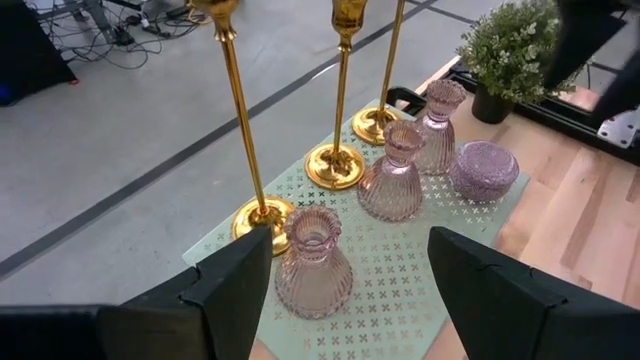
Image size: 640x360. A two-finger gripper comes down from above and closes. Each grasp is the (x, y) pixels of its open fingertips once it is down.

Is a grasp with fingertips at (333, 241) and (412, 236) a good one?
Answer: No

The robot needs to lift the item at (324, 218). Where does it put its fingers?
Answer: [[271, 258], [354, 255]]

